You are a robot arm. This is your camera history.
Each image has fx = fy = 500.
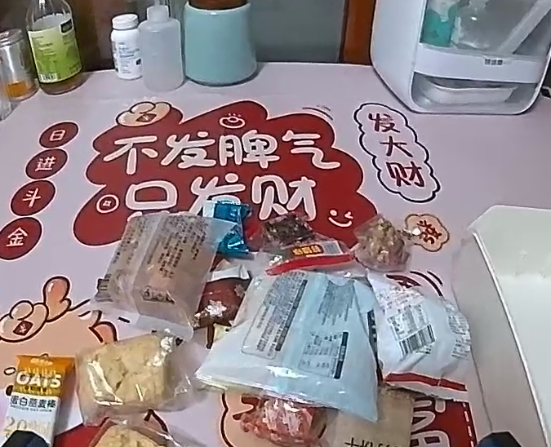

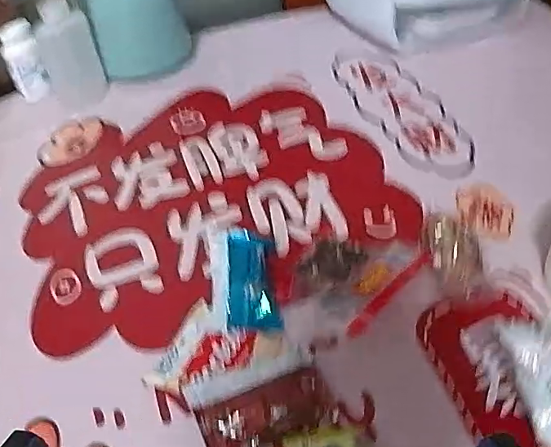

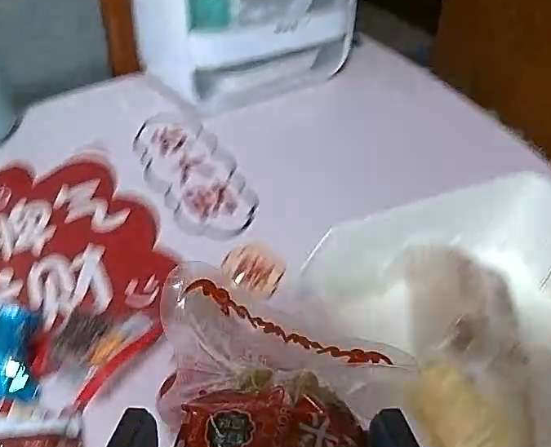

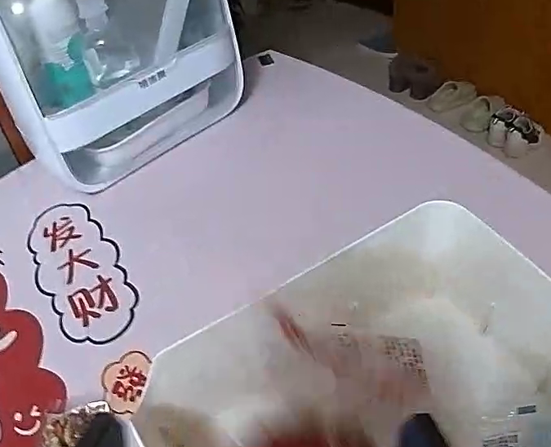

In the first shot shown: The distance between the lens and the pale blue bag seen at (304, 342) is 0.36 m.
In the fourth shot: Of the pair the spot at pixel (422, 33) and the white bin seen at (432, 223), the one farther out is the spot at pixel (422, 33).
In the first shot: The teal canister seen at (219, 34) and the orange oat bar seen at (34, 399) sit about 0.54 m from each other.
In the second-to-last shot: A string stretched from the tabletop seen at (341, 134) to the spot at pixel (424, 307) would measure 0.28 m.
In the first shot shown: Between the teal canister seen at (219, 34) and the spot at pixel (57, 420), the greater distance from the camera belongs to the teal canister seen at (219, 34).
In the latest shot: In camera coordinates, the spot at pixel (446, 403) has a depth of 0.30 m.
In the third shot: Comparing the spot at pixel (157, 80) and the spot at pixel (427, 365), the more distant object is the spot at pixel (157, 80).
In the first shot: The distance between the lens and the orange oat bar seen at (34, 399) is 0.34 m.
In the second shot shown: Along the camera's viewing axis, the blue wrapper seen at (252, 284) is 0.33 m out.
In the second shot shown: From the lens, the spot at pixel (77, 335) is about 0.34 m away.
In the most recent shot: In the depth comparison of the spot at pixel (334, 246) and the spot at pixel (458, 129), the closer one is the spot at pixel (334, 246).
